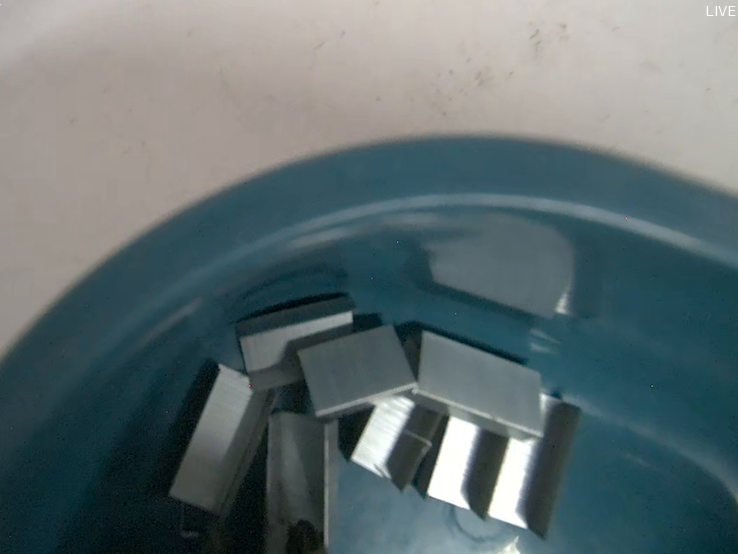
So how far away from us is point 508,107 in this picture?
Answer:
11.3 cm
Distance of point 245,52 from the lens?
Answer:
9.6 cm
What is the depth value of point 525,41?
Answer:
11.5 cm
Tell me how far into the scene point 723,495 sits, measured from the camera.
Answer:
11.9 cm
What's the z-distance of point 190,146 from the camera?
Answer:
9.1 cm
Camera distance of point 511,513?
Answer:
10.7 cm
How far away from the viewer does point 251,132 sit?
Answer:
9.5 cm
